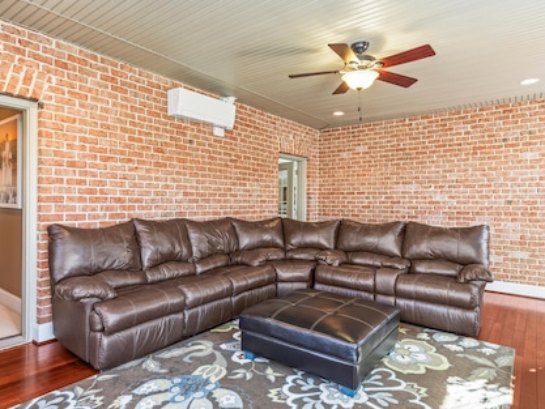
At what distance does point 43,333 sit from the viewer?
3073 mm

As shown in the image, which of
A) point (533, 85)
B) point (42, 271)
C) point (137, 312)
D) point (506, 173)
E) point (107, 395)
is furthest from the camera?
point (506, 173)

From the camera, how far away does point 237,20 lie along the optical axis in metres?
2.81

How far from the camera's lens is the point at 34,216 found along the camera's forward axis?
121 inches

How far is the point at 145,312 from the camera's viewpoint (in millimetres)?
2676

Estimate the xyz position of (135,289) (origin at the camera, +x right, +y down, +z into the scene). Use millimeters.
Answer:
(-1142, 707, 2925)

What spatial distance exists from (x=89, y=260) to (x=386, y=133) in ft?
15.8

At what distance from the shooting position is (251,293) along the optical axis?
3.73 metres

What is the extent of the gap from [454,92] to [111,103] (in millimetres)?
4006

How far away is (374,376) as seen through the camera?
250 cm

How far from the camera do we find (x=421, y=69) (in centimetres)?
371

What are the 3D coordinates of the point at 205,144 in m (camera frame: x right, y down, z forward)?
(-0.88, -0.79, 4.67)

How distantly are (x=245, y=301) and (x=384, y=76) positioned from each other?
98.9 inches

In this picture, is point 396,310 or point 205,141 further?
point 205,141

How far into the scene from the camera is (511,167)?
4.90m

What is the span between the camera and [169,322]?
113 inches

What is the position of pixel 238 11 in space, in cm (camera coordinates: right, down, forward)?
(-26, -145, 266)

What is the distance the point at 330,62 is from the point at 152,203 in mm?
2437

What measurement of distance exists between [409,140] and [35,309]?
5380mm

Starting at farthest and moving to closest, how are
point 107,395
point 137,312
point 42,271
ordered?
point 42,271, point 137,312, point 107,395

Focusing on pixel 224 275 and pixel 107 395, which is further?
pixel 224 275

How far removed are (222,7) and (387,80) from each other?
1.54 meters
